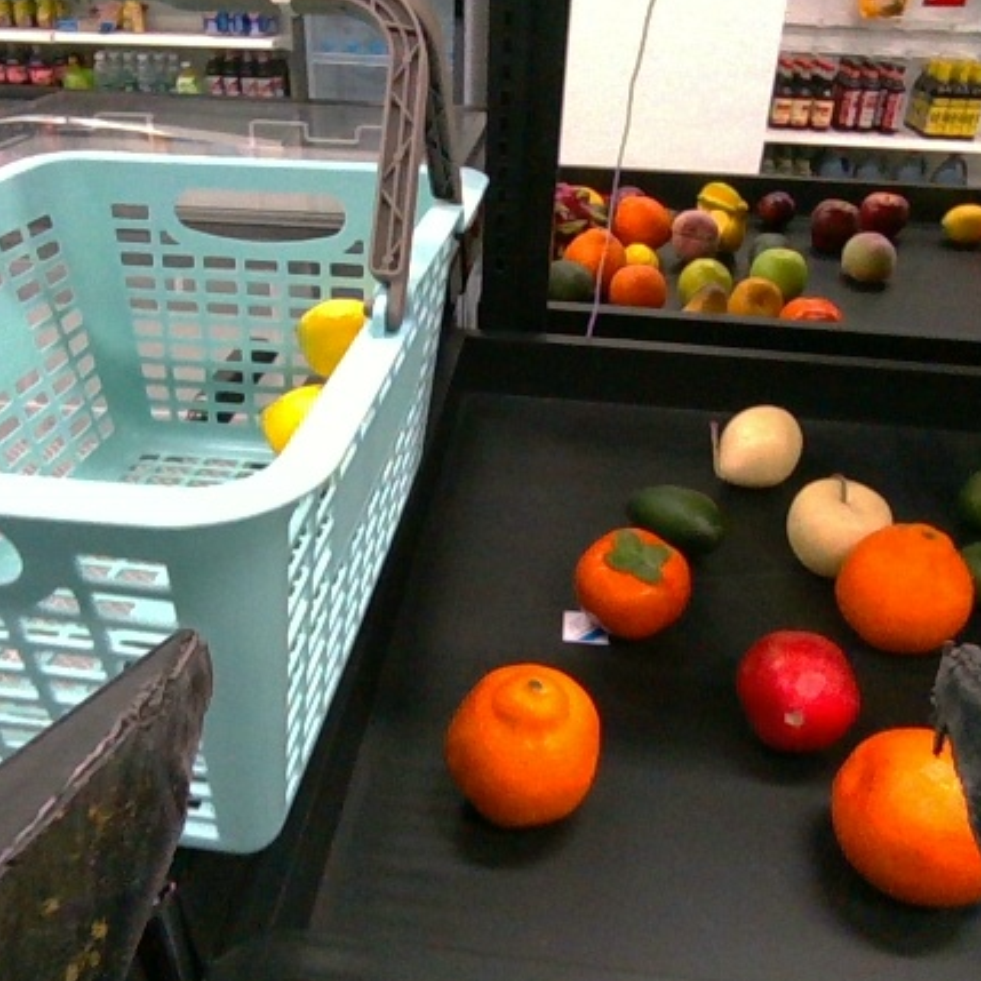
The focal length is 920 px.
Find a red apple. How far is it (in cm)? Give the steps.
Position in the image: (799, 696)
Edges: (769, 633), (825, 745)
Span in the image = sqrt((825 - 769)^2 + (745 - 633)^2) = 125 px
Actual span ≈ 7.7 cm
Depth = focal length * actual span / span in the image = 920 * 7.7 / 125 = 56.7 cm
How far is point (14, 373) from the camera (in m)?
0.508
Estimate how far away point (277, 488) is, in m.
0.240
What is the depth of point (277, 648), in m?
0.276
